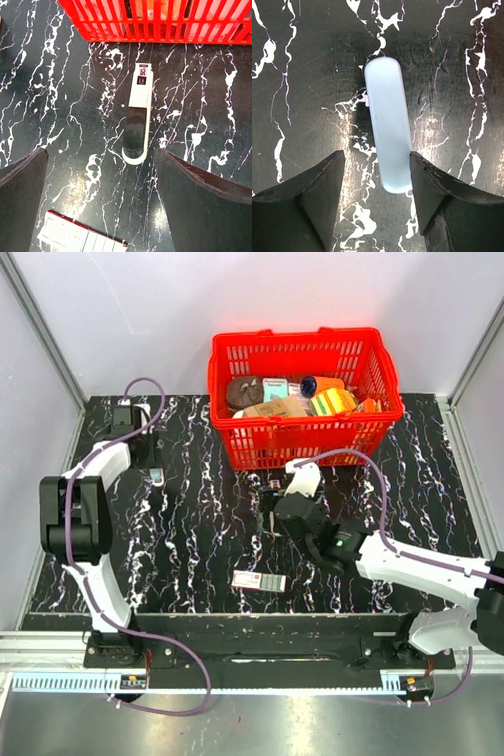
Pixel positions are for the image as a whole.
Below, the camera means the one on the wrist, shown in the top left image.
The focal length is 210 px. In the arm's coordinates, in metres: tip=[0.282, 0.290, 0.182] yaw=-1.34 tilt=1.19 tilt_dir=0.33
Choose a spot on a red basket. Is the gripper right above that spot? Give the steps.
Red basket: pixel (170, 21)
Going straight down, the gripper lands at: (129, 175)
Offset right in the image ≈ 0.075 m
Offset up in the image ≈ 0.200 m
Image right, in the arm's axes = (cos(yaw), sin(yaw)) = (cos(-1.34), sin(-1.34)) = (0.229, -0.973)
Image up, in the arm's axes = (-sin(yaw), cos(yaw)) = (0.973, 0.229)
Move = offset right × image right + offset up × image up = 0.075 × (0.229, -0.973) + 0.200 × (0.973, 0.229) = (0.212, -0.027) m
Target = tip + move = (0.282, 0.290) + (0.212, -0.027) = (0.494, 0.263) m
Length of the move = √(0.212² + (-0.027)²) = 0.214 m
Lined up (within 0.02 m)? 0.214 ≥ 0.02, so no
